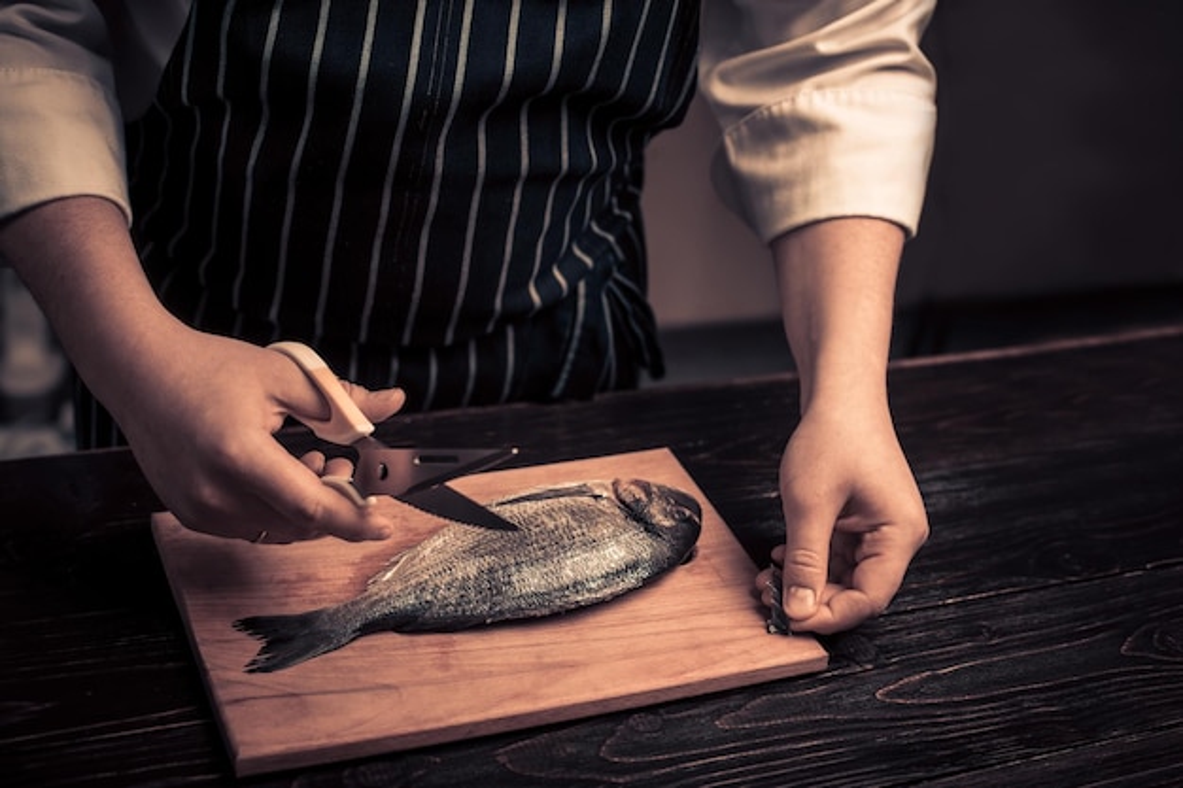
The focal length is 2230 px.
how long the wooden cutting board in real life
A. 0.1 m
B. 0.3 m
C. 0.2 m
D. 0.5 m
B
